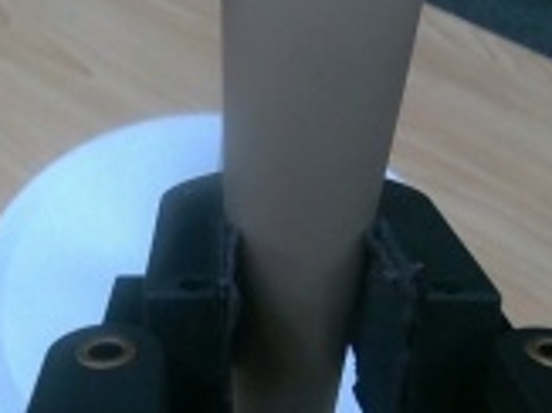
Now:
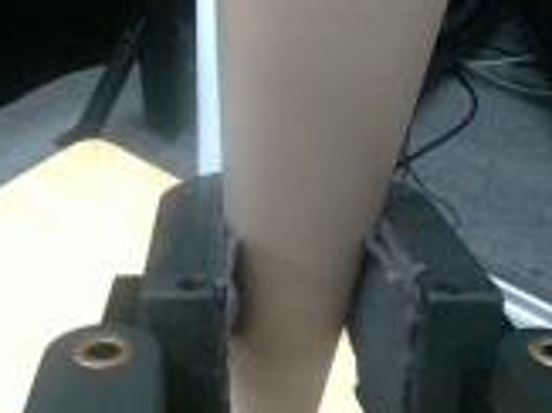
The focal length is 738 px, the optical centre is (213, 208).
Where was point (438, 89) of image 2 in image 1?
out of view
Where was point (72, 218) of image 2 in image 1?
out of view
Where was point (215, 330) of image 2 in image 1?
on the gripper
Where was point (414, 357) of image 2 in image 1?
on the gripper
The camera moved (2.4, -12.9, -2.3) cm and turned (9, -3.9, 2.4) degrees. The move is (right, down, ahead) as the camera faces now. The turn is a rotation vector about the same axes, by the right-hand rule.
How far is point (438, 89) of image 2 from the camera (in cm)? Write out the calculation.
Match in image 1: out of view, so can't triangulate
Estimated depth ≈ 183.4 cm
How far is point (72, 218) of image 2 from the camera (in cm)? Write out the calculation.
Match in image 1: out of view, so can't triangulate
Estimated depth ≈ 59.1 cm
